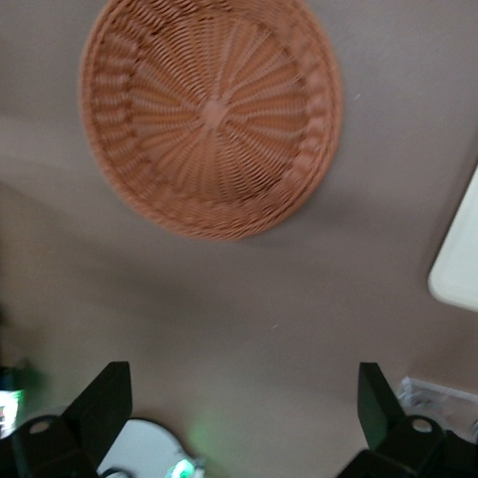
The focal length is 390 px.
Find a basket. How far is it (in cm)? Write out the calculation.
Position in the image: (212, 97)
Edges: (83, 119), (341, 119)
Size in the image = 341 - 83 = 258 px
Physical size ~ 28.9 cm
Distance = focal length * physical size / size in the image = 390 * 28.9 / 258 = 43.7 cm
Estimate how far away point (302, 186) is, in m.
0.43
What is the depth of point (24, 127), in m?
0.51
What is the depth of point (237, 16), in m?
0.42
